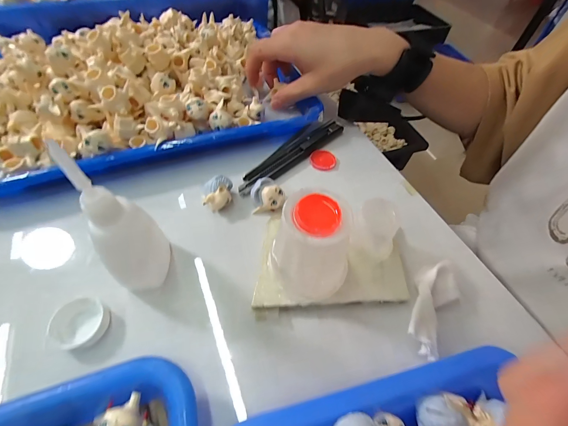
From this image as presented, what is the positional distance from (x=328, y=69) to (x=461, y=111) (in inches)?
6.86

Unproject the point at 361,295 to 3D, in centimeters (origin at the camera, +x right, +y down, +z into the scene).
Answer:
(5.3, 5.7, 18.9)

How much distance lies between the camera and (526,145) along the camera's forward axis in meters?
0.26

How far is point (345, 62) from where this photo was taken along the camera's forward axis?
24.8 cm

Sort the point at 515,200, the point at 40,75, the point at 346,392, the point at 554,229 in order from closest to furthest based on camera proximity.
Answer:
1. the point at 346,392
2. the point at 554,229
3. the point at 40,75
4. the point at 515,200

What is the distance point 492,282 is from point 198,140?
0.26m

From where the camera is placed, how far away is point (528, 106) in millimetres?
254

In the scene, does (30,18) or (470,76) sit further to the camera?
(30,18)

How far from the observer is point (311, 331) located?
184mm

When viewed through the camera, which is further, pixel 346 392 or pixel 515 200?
pixel 515 200

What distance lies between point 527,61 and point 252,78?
10.86 inches

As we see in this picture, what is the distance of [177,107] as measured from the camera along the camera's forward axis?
0.25 metres

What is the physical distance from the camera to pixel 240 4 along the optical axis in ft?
1.30

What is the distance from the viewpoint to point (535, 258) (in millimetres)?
229

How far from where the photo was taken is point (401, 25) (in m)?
2.02

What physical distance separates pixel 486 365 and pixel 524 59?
296 millimetres

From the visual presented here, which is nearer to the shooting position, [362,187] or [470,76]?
[362,187]

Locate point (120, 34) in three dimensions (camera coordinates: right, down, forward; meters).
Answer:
(-0.151, -0.165, 0.255)

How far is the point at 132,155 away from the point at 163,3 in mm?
257

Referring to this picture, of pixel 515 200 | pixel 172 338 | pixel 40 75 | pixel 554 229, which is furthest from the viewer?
pixel 515 200

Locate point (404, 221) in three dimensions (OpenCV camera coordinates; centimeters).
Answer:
(10.1, 0.7, 23.3)

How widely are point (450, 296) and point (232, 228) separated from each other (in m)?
0.17

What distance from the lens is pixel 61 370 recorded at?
164mm
